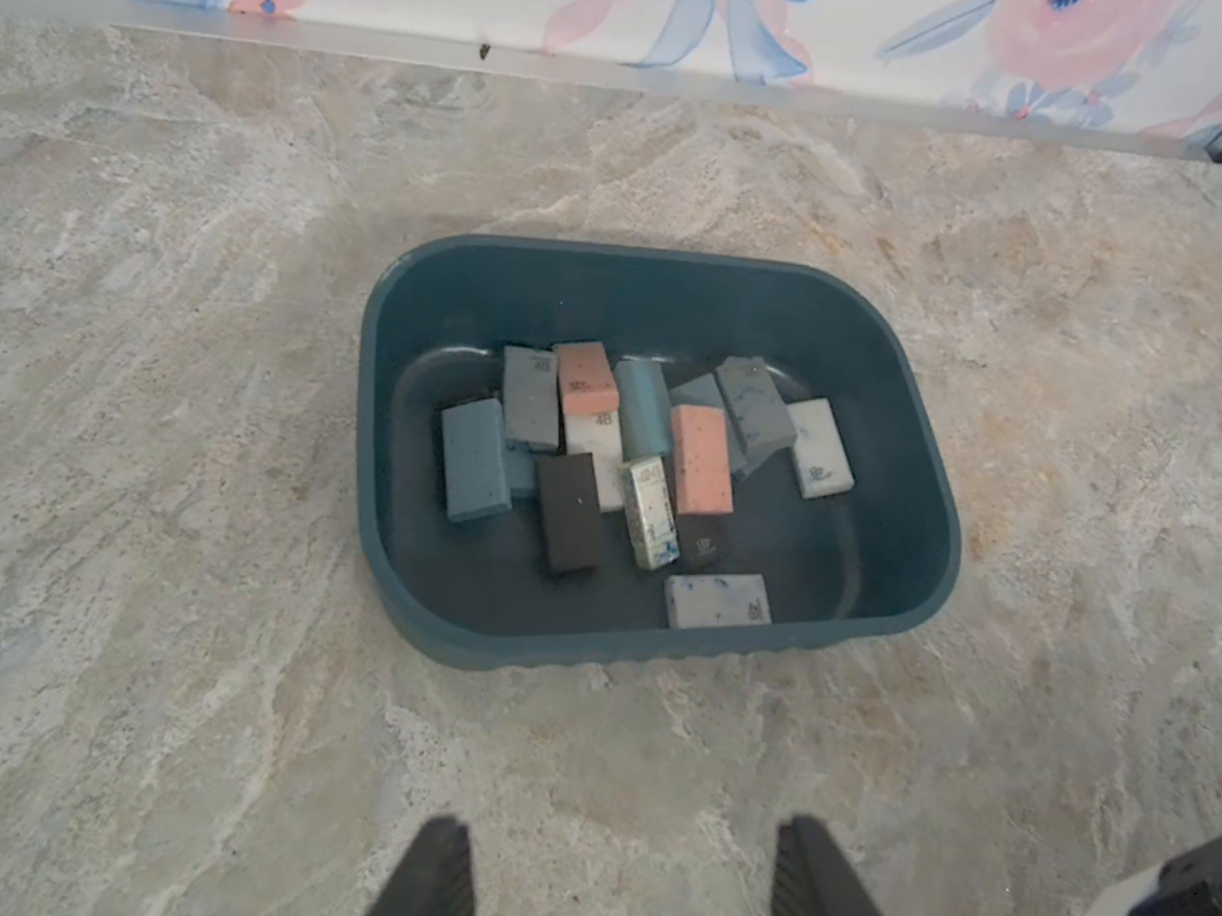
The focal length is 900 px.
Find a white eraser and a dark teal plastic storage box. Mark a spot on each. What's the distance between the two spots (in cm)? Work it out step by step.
White eraser: pixel (820, 443), depth ≈ 44.2 cm
Dark teal plastic storage box: pixel (854, 559), depth ≈ 42.4 cm
Gap in the image plane ≈ 5.1 cm
Depth gap = 44.2 - 42.4 = 1.8 cm
Straight-line distance = sqrt(gap in the image plane^2 + depth gap^2) = sqrt(5.1^2 + 1.8^2) = 5.4 cm
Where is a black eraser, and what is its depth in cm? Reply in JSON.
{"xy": [570, 499], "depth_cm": 37.7}
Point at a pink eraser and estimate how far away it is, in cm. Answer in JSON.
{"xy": [703, 492], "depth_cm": 38.9}
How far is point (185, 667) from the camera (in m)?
0.322
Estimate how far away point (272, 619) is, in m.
0.339
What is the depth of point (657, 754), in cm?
35.8
